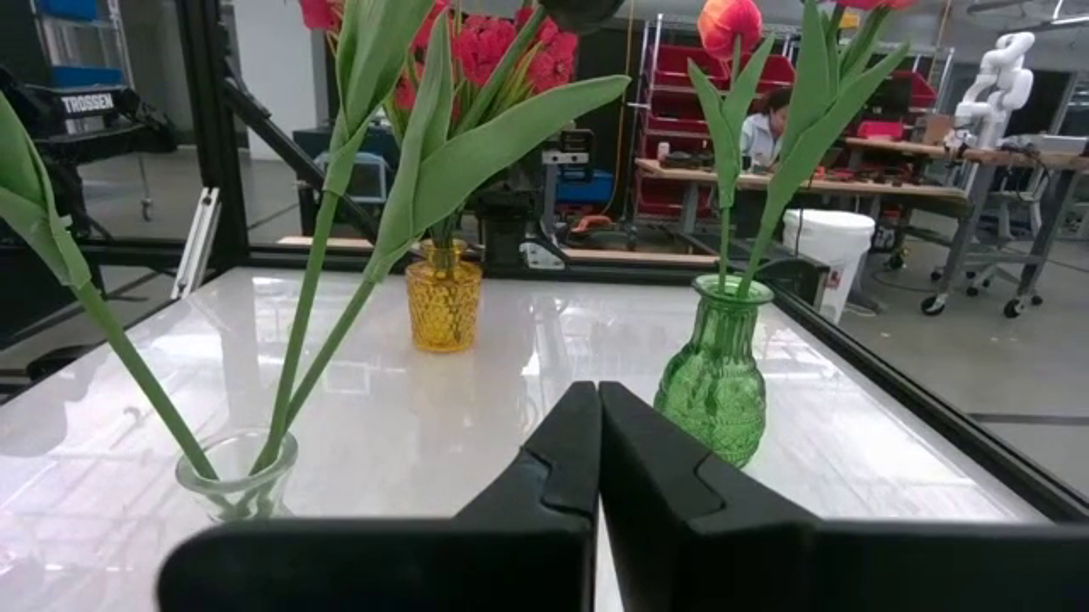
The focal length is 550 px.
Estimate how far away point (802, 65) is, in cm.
25.8
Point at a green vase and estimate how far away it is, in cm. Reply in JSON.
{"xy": [712, 398], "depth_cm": 35.3}
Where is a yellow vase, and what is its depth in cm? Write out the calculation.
Location: (444, 277)
Edge pixels: (443, 249), (443, 351)
Span in pixels = 351 - 249 = 102 px
Physical span ~ 9.7 cm
Depth = focal length * physical span / span in pixels = 550 * 9.7 / 102 = 52.3 cm
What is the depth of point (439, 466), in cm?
36.6
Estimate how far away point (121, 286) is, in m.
2.910
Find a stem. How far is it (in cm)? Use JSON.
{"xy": [89, 296], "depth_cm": 14.1}
